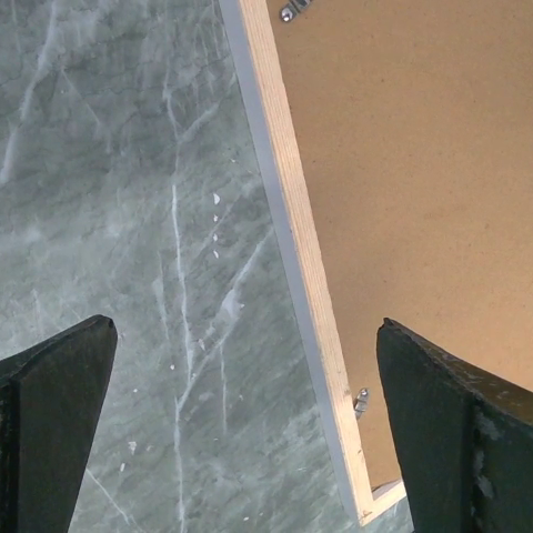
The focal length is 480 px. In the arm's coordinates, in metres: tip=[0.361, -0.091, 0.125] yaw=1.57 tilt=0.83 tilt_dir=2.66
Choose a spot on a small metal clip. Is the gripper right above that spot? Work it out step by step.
Small metal clip: pixel (360, 408)
Spot straight below the gripper: (152, 267)
Gap right in the image ≈ 0.131 m
Gap up in the image ≈ -0.100 m
Image right, in the arm's axes = (cos(yaw), sin(yaw)) = (cos(1.57), sin(1.57)) = (0.001, 1.000)
Image up, in the arm's axes = (-sin(yaw), cos(yaw)) = (-1.000, 0.001)
Move = gap right × image right + gap up × image up = 0.131 × (0.001, 1.000) + (-0.100) × (-1.000, 0.001) = (0.100, 0.131) m
Goal = tip + move = (0.361, -0.091) + (0.100, 0.131) = (0.461, 0.040) m
Length of the move = √(0.100² + 0.131²) = 0.165 m
Lined up (within 0.02 m)? 0.165 ≥ 0.02, so no
